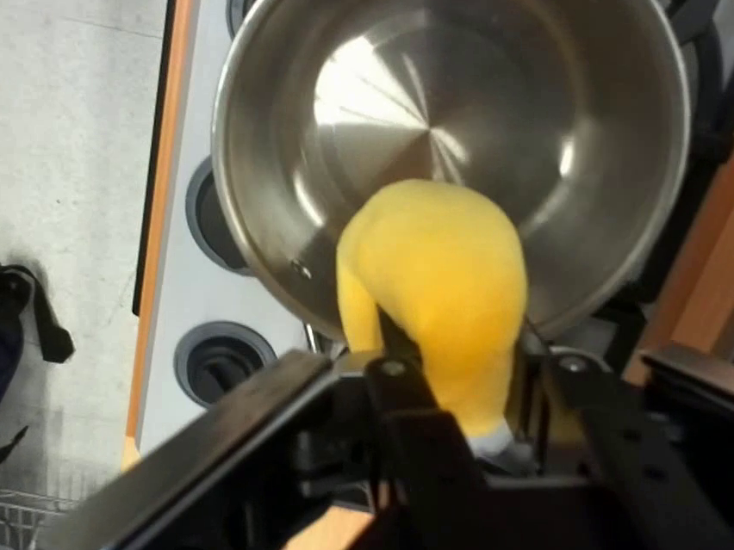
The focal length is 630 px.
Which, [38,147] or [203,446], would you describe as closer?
[203,446]

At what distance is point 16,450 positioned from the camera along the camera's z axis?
104.2cm

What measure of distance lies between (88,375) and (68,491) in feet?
0.802

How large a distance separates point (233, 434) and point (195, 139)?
0.185m

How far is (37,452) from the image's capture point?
3.420 feet

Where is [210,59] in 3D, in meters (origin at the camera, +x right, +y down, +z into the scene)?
(-0.062, -0.085, 0.249)

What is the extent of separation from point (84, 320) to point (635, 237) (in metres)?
0.905

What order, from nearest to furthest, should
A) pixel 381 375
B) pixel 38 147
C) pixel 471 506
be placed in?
pixel 471 506
pixel 381 375
pixel 38 147

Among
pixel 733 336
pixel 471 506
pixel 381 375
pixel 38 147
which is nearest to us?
pixel 471 506

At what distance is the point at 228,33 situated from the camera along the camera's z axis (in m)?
0.244

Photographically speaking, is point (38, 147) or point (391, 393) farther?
point (38, 147)

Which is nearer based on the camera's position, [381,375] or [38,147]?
[381,375]

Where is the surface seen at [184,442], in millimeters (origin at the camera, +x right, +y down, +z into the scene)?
(-29, 27, 101)

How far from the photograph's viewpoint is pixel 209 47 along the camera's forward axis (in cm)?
24.7

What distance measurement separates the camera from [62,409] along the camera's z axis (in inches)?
39.71

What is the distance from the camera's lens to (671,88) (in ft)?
0.618

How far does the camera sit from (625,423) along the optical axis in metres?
0.101

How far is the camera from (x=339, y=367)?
4.88 inches

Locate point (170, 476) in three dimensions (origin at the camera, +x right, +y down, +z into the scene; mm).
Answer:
(-29, 30, 93)

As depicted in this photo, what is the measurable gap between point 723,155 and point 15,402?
1072mm

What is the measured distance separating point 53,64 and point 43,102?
0.173 feet

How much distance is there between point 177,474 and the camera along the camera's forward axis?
0.306 ft

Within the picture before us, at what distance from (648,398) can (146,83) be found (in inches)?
31.99
